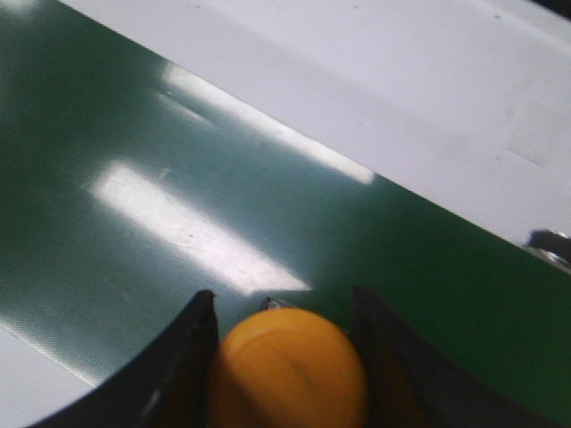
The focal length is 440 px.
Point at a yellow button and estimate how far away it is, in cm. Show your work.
Location: (287, 369)
Edge pixels: (212, 364), (361, 364)
Span in the image = 361 − 212 = 149 px
Real span ≈ 3.3 cm
Depth = focal length × real span / span in the image = 440 × 3.3 / 149 = 9.7 cm
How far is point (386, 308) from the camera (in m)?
0.101
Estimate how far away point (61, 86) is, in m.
0.228
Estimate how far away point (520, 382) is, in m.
0.189
